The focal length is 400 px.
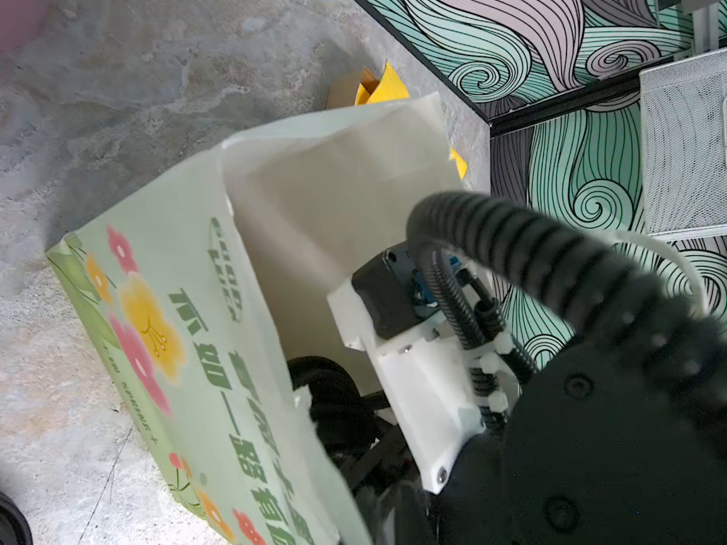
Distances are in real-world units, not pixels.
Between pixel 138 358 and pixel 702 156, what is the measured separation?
2.557 feet

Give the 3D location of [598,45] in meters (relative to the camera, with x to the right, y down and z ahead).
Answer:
(0.408, -0.368, 0.665)

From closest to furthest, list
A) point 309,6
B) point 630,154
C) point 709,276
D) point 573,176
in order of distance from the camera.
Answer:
point 309,6 < point 709,276 < point 630,154 < point 573,176

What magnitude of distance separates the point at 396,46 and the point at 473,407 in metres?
0.59

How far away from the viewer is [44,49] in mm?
301

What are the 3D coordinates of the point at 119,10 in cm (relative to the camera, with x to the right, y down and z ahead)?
(-19.8, -20.0, 34.0)

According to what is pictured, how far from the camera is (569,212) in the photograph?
78.4 centimetres

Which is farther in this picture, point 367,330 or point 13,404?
point 13,404

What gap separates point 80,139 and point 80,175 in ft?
0.09

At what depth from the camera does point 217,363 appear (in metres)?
0.15

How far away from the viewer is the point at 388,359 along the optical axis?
0.537ft

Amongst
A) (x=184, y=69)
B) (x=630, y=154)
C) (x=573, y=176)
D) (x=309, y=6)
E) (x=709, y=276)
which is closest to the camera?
(x=184, y=69)

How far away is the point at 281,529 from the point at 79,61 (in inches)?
13.47

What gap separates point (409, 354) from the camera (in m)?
0.17

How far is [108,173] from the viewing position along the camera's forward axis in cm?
32.4

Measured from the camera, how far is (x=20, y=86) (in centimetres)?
29.0

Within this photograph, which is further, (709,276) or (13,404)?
(709,276)

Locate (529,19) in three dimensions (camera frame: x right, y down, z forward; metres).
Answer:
(0.270, -0.383, 0.627)

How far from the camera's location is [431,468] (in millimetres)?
162

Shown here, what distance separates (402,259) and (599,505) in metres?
0.10

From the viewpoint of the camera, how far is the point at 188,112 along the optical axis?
1.226 feet

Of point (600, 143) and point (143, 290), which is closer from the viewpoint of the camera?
point (143, 290)

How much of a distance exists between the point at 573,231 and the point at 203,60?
421 millimetres
